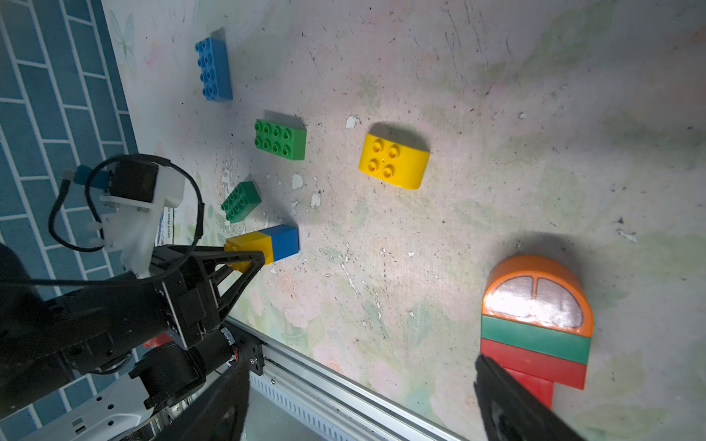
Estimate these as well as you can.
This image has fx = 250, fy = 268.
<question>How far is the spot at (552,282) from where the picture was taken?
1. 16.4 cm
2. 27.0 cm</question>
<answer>1.</answer>
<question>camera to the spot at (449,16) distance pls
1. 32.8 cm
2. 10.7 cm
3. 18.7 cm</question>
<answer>3.</answer>
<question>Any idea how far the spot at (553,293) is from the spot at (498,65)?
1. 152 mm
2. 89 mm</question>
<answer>1.</answer>
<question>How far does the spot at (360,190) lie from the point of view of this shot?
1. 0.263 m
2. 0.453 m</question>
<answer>1.</answer>
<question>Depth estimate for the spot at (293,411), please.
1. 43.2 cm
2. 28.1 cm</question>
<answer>1.</answer>
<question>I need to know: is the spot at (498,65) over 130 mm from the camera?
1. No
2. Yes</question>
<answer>2.</answer>
